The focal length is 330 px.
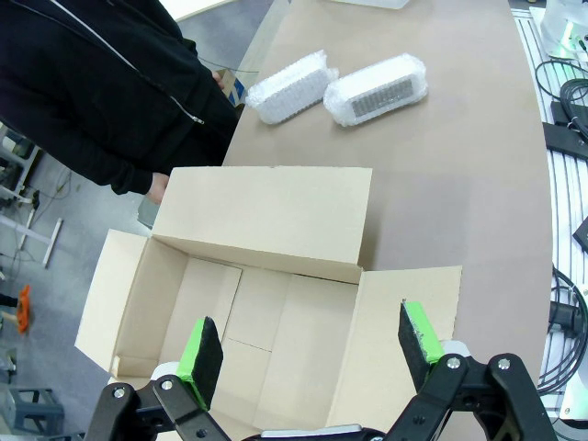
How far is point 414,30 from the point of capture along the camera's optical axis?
598mm

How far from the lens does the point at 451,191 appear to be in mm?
454

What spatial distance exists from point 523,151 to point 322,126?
0.36 m

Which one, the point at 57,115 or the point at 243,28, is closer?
the point at 57,115

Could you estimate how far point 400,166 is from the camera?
0.50m

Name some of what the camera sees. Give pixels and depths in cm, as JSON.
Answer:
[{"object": "open brown cardboard box", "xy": [229, 303], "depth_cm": 52.7}]

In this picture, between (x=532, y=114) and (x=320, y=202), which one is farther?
(x=532, y=114)

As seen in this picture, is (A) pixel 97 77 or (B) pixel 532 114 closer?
(B) pixel 532 114

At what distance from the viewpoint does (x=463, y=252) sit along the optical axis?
41.7 centimetres

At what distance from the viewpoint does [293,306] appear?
18.98 inches

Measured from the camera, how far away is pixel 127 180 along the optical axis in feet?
2.48

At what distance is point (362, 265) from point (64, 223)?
125.25 inches

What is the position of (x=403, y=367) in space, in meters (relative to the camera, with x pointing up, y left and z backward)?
(-0.131, -0.101, -0.274)

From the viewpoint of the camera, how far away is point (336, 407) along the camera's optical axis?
0.32m

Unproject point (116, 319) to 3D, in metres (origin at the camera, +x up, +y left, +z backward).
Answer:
(-0.156, 0.290, -0.476)

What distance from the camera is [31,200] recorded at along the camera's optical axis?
3203 millimetres

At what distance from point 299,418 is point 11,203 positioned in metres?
5.42

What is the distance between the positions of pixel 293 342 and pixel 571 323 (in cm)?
46.2
